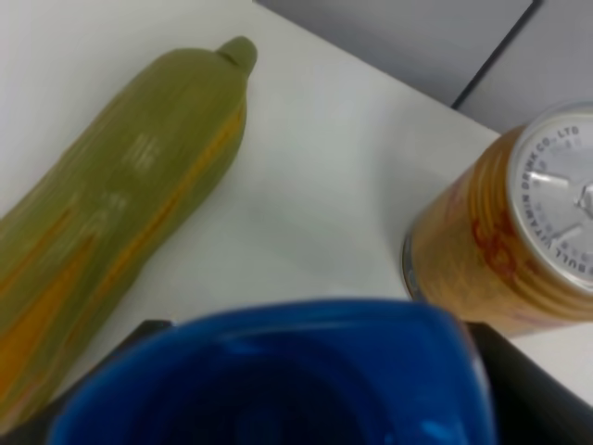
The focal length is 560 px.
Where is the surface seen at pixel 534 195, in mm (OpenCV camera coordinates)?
(67, -9, 156)

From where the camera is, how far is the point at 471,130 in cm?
25.2

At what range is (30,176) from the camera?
0.721ft

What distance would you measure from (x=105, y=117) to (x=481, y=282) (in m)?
0.136

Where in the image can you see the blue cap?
(278, 380)

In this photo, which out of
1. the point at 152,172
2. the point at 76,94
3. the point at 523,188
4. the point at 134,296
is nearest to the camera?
the point at 523,188

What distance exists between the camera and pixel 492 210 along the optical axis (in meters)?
0.160

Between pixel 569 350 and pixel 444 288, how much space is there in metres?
0.073

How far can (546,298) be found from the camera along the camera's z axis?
6.16 inches

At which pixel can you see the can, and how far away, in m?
[506, 250], 0.157 m

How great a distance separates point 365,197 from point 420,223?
3.2cm

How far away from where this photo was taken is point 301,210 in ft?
0.753

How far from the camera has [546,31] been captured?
21.1 centimetres

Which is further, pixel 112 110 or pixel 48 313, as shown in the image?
pixel 112 110

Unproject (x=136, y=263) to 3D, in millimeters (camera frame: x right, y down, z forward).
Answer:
(-55, 13, 194)

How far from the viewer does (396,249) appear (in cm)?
23.0

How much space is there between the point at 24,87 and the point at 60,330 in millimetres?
112

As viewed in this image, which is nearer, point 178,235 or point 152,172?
point 152,172

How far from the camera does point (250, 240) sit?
0.223m
